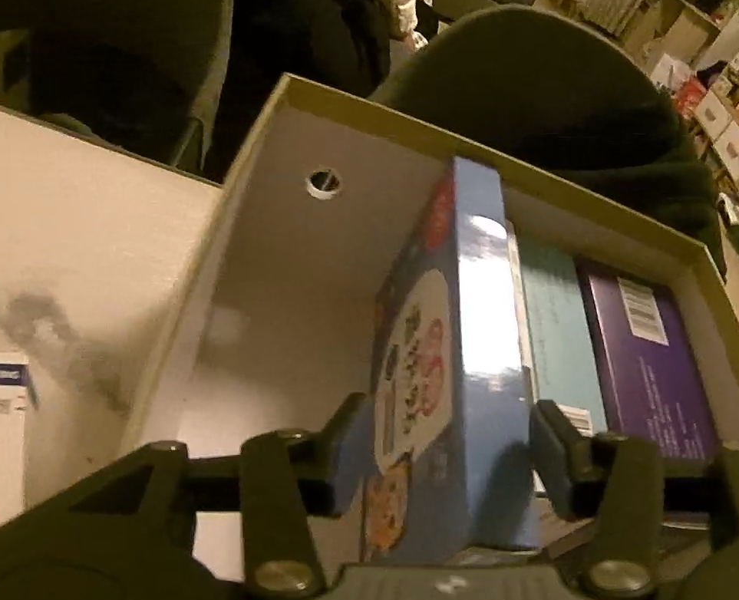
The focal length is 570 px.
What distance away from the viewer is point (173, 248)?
0.959ft

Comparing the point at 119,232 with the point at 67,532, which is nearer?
the point at 67,532

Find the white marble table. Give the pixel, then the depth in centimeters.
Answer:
(26,230), 26.2 centimeters

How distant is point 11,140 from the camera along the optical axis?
293 millimetres

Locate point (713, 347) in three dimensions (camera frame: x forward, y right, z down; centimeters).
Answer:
(24.4, 16.7, 2.5)

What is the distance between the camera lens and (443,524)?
5.79 inches

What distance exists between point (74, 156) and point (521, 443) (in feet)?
0.97

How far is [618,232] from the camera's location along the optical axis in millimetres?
267

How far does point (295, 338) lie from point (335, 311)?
30 mm

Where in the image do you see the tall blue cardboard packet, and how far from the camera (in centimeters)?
(483,338), 17.4 centimeters

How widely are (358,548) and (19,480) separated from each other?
0.449 feet

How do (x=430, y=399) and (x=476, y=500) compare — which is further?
(x=430, y=399)

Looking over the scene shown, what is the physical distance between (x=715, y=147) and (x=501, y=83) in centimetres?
268.4

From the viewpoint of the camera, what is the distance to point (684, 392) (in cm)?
23.5

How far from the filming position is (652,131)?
0.62 m

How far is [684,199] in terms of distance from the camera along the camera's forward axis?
63.0 centimetres

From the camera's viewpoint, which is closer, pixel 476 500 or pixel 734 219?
pixel 476 500

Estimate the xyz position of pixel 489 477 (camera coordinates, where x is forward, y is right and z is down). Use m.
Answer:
(0.143, 0.031, 0.047)

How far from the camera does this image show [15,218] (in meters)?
0.26
